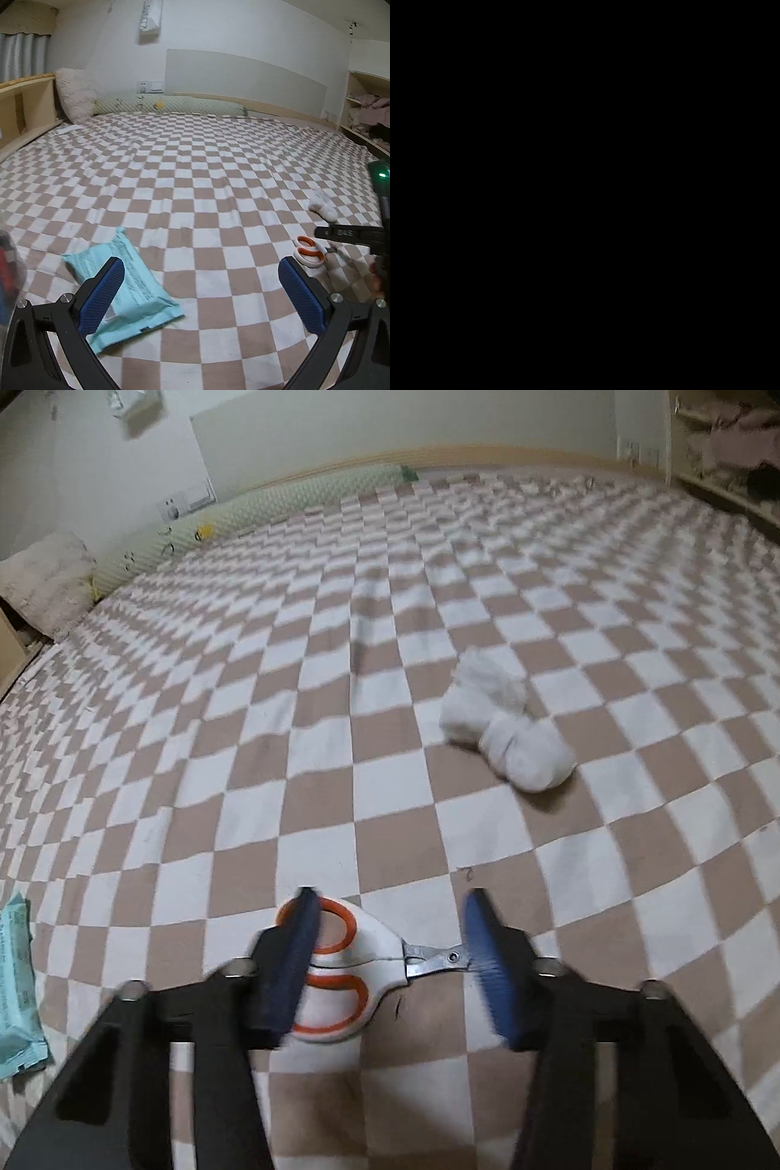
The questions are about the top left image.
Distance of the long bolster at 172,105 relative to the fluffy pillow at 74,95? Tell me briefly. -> Around 54.5 cm, point to point.
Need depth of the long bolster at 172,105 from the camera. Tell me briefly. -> Roughly 94.3 cm from the viewpoint.
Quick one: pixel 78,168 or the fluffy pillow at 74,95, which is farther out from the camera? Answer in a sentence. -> That would be the fluffy pillow at 74,95.
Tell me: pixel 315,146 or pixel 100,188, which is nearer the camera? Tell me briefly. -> Looks like pixel 100,188.
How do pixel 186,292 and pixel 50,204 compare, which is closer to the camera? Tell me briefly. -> pixel 186,292
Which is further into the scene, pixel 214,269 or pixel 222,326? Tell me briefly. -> Probably pixel 214,269.
